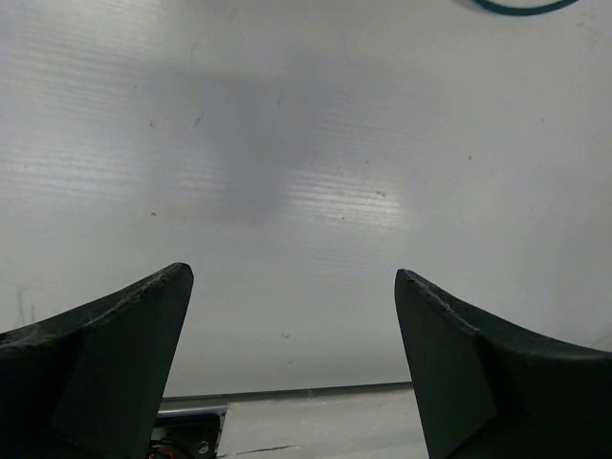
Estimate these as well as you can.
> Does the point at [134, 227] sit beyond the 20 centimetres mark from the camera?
Yes
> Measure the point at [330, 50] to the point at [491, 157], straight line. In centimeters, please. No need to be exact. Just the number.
16
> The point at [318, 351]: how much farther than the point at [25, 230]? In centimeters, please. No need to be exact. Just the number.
14
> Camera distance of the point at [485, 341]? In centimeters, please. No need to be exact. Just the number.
8
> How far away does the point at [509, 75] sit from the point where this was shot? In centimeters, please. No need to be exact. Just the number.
26
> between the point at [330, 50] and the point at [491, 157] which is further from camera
point at [491, 157]
